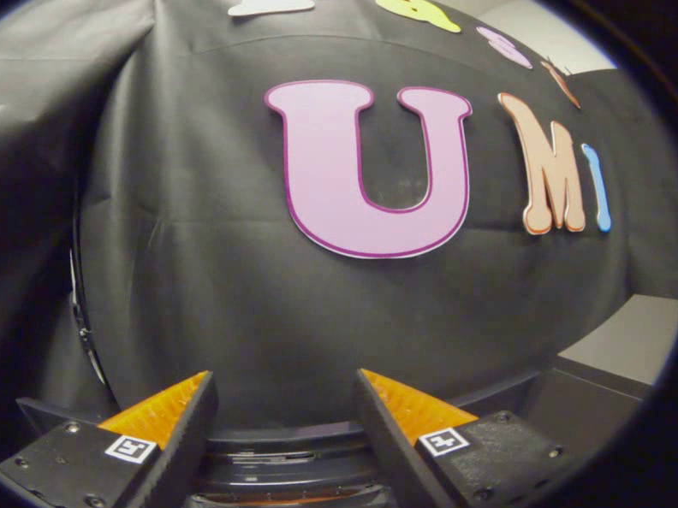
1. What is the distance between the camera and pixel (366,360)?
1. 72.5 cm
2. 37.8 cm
2.
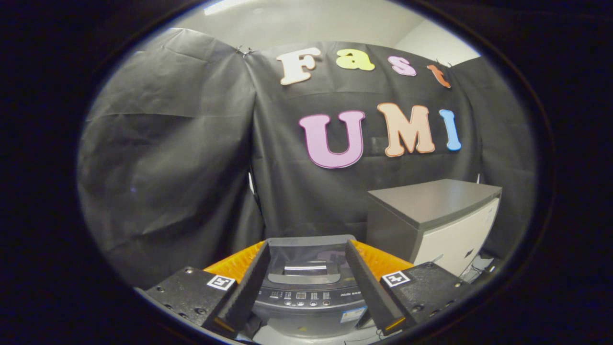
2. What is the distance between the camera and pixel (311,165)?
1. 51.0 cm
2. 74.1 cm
2.
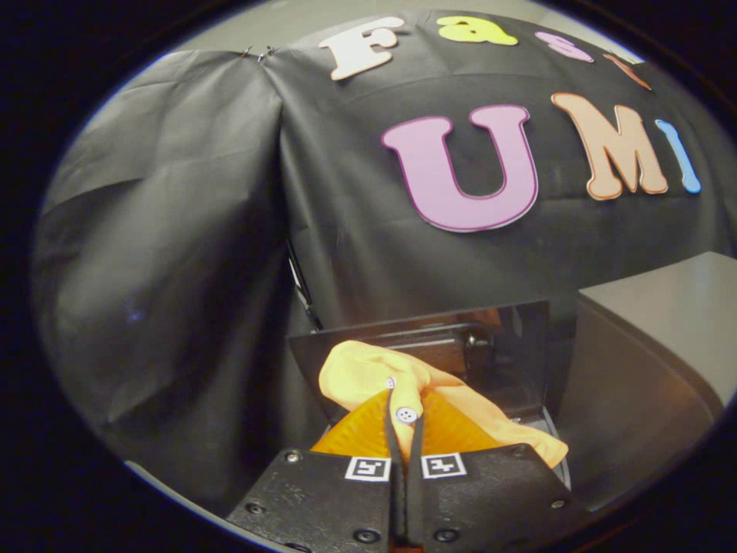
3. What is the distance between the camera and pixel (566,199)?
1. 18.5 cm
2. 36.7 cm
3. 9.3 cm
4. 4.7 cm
2.
